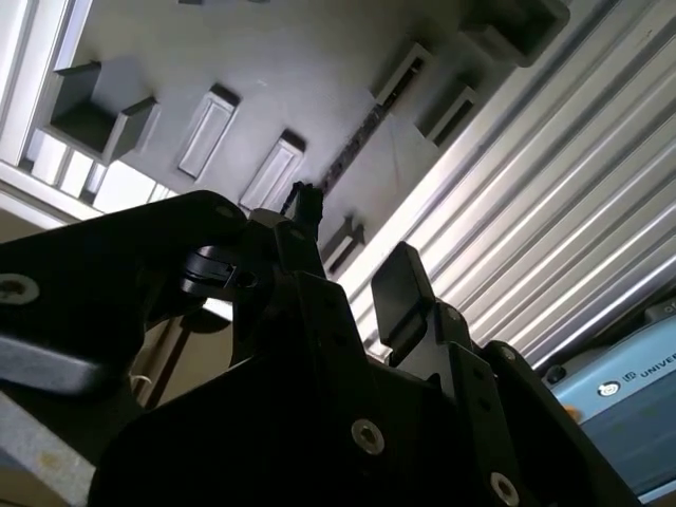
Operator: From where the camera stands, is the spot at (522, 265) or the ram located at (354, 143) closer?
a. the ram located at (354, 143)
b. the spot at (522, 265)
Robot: a
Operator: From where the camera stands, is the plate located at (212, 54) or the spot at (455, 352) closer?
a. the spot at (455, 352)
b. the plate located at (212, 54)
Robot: a
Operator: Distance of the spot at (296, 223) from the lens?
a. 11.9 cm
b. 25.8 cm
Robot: a
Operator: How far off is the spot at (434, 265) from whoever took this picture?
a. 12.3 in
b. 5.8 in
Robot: a
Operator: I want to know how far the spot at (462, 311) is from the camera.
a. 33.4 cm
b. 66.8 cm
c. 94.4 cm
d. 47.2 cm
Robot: a
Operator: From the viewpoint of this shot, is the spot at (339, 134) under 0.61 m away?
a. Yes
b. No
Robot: a
